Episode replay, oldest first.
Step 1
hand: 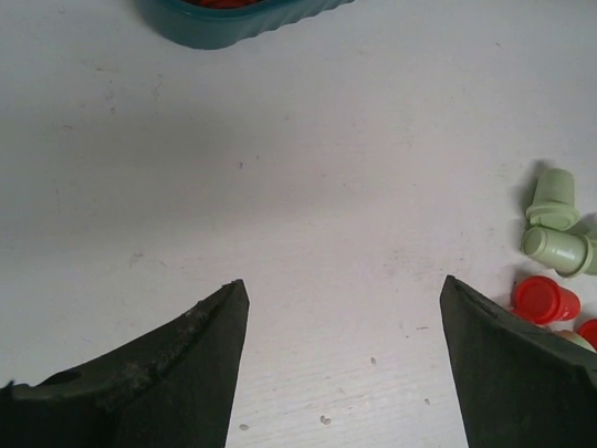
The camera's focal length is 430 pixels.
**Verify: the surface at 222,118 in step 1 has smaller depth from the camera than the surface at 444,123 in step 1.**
yes

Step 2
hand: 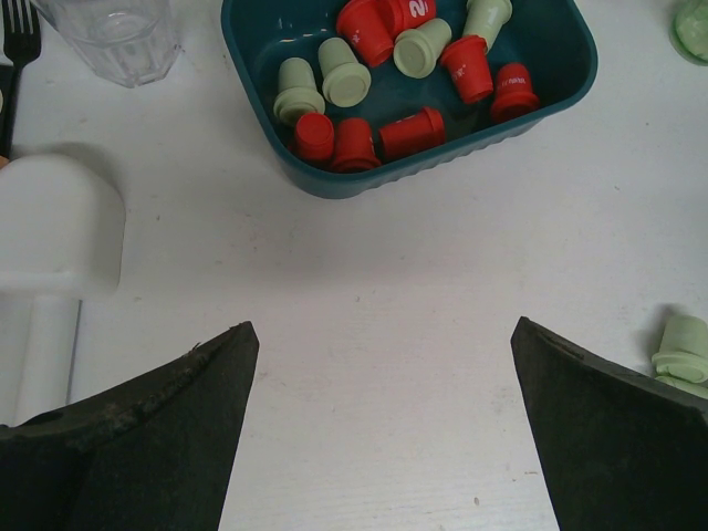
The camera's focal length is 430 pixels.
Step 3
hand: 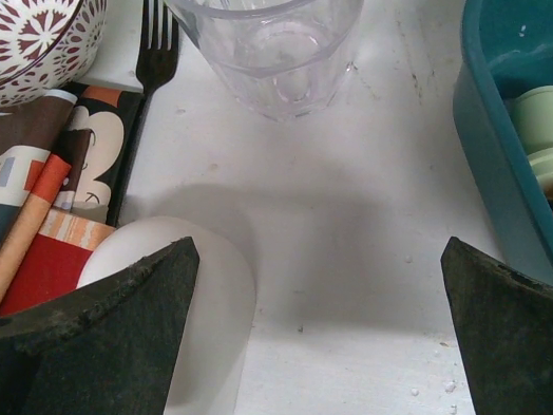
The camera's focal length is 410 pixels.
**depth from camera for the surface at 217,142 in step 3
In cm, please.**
21.5cm

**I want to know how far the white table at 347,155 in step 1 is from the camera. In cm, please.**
30.1cm

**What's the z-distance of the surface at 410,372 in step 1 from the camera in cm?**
30.4cm

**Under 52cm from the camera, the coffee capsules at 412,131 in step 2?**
yes

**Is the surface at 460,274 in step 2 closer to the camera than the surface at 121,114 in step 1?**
no

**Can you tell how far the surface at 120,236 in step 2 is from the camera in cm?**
29.0cm

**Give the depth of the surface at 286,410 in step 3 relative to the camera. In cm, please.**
17.4cm

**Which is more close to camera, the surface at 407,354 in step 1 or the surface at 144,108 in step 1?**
the surface at 144,108 in step 1

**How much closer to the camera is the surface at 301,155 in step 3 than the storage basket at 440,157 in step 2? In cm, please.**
7.5cm

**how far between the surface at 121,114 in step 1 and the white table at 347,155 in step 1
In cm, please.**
14.6cm

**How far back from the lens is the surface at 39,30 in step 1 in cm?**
24.9cm

